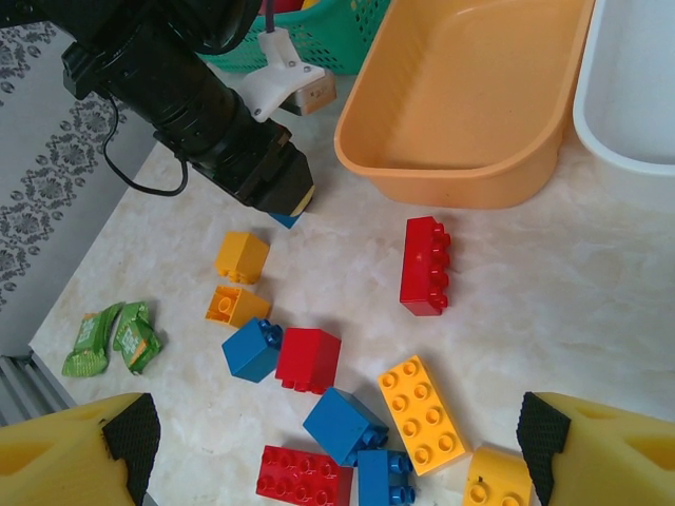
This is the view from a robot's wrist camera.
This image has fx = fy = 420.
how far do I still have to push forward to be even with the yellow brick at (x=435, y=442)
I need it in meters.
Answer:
0.099 m
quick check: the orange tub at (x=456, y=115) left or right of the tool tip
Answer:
Right
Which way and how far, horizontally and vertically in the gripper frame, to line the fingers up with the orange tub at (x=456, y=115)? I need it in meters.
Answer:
Right by 0.103 m, up by 0.028 m
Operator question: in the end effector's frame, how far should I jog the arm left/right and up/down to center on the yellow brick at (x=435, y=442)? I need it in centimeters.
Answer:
Right by 5.6 cm, down by 12.7 cm
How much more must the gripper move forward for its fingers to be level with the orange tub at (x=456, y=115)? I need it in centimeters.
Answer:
30.5 cm
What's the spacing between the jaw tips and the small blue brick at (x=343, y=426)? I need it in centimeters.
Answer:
17.9 cm
